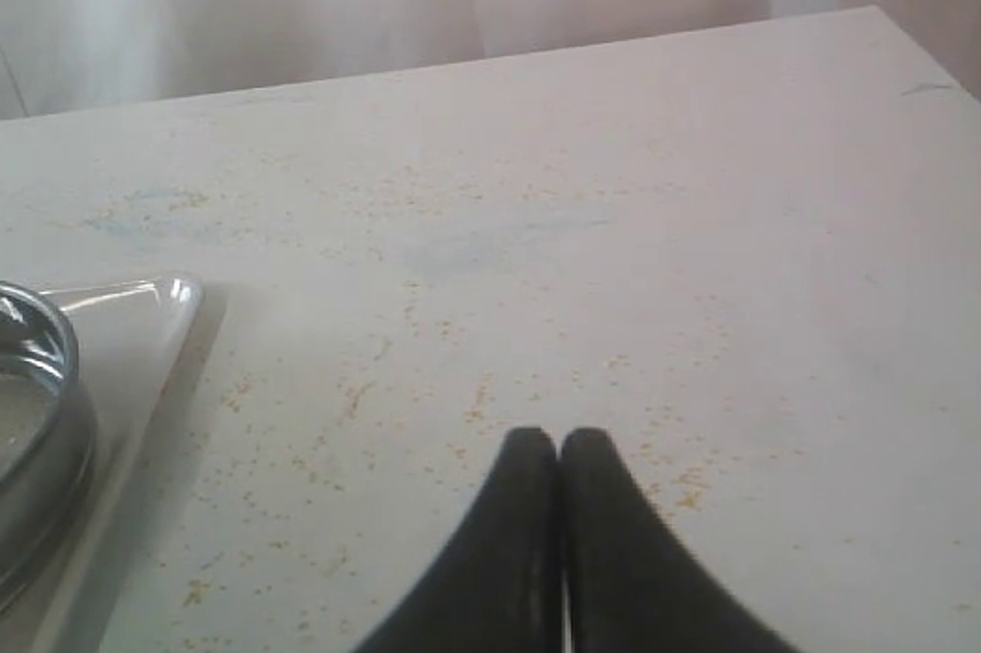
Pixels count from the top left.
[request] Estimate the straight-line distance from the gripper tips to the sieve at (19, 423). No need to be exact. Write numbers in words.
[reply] Thirty-five centimetres
